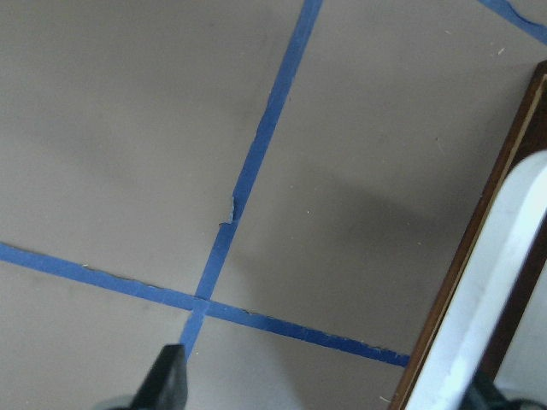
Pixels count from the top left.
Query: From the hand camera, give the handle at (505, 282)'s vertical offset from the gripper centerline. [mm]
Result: Up by 34 mm.
